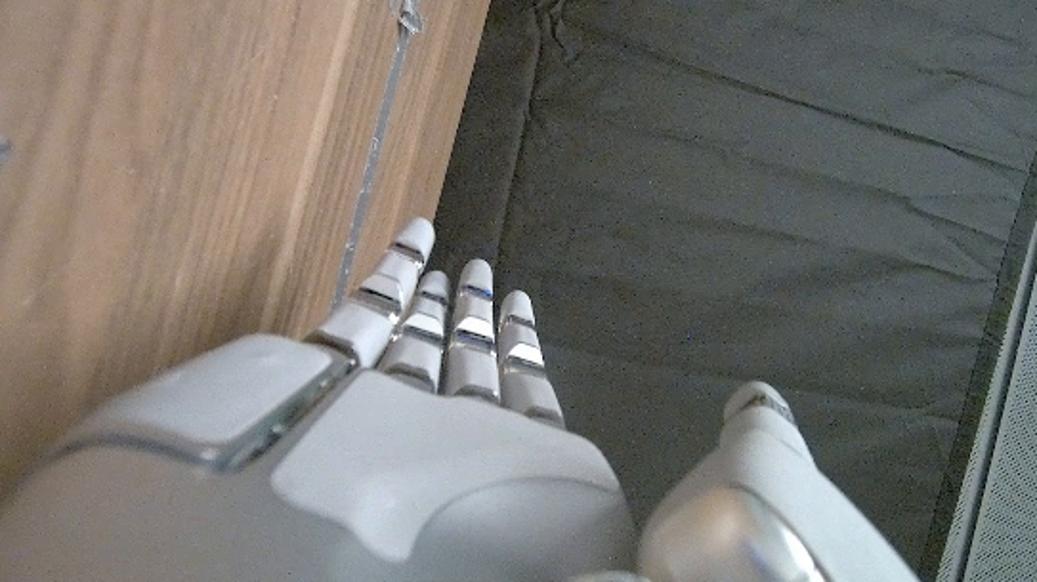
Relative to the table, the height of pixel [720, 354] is 17.1 inches.
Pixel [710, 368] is 16.7 inches above the table.
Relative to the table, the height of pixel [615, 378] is 11.5 inches.
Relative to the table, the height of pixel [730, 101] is 13.7 inches.
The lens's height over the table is 4.1 inches.
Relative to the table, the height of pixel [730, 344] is 17.5 inches.
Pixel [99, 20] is 0.0 inches above the table.
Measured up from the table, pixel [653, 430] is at 14.5 inches.
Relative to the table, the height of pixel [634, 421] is 13.3 inches.
